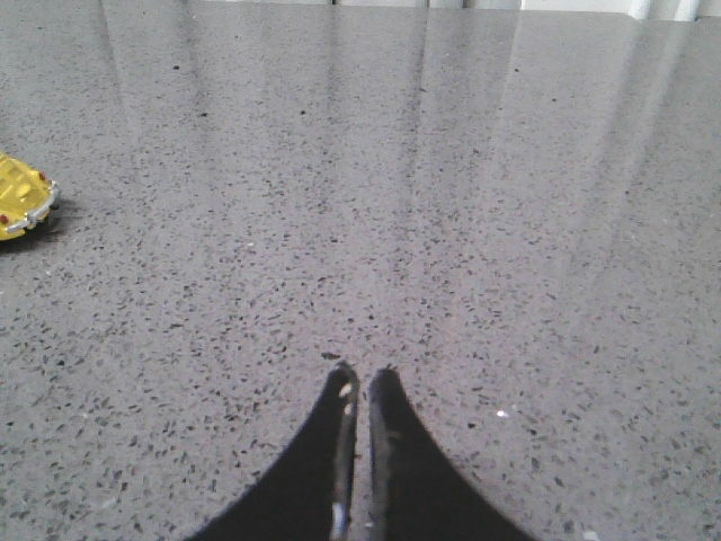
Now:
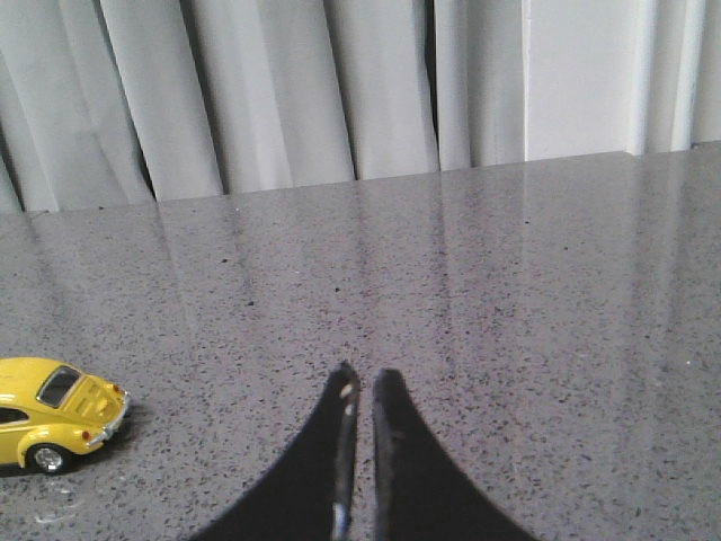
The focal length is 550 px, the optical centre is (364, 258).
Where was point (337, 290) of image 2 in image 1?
[303, 113]
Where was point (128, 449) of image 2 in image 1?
[55, 242]
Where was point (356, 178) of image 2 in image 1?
[333, 3]
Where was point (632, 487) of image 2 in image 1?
[593, 326]
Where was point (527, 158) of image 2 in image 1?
[524, 6]
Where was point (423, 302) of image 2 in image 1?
[396, 136]
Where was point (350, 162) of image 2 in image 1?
out of view
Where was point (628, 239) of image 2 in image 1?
[619, 99]
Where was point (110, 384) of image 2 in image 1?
[35, 172]
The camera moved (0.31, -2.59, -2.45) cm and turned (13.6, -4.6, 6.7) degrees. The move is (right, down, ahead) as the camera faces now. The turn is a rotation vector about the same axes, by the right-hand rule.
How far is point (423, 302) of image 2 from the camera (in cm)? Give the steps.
In image 1: (396, 136)
Lens distortion: small
Corrected for the turn = (396, 136) rotated by (-13.6, 4.6, -6.7) degrees = (433, 262)
Parallax in y = 262 - 302 = -40 px
Pixels from centre = 262 - 258 = 4 px
Depth = (focal length * move down - pixels from centre * move ahead) / parallax = (550 * (-2.59) - 4 * (-2.45)) / (-40) = (-1424.5 - (-9.8)) / (-40) = -1414.7 / (-40) = 35.4 cm
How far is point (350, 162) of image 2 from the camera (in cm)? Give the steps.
In image 1: out of view, so can't triangulate
Estimated depth ~ 65.6 cm
